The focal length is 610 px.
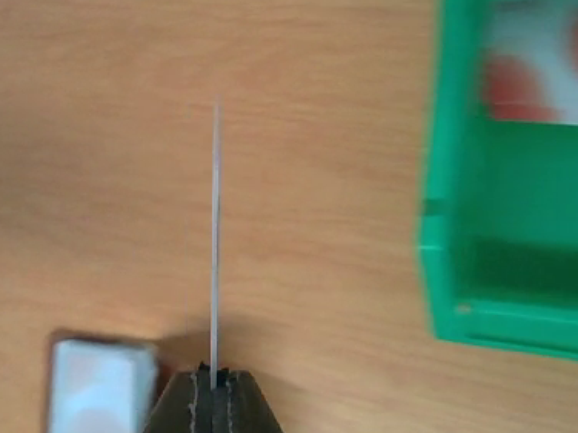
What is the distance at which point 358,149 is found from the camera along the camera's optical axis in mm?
333

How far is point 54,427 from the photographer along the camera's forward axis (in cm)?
38.0

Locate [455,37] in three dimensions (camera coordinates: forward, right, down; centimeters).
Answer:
(24.0, 6.4, -6.9)

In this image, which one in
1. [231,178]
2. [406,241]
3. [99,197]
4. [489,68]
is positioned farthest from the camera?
[99,197]

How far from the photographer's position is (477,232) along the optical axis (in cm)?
30.2

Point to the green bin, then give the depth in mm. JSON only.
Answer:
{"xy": [435, 131], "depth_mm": 242}

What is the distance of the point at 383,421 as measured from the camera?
1.047 ft

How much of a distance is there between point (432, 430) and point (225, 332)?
4.77 inches

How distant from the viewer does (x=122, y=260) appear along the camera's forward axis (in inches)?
15.16

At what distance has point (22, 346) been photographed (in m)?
0.412

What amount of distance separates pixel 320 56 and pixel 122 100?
0.458 ft

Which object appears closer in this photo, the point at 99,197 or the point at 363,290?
the point at 363,290

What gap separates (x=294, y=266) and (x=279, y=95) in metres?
0.099

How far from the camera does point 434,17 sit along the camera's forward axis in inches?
12.71

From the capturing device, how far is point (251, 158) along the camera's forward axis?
0.356 meters

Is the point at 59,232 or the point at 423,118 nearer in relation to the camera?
the point at 423,118

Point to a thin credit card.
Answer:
[215,223]

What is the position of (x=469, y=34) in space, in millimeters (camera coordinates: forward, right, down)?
(253, 73, -74)

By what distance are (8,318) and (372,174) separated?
0.280 m
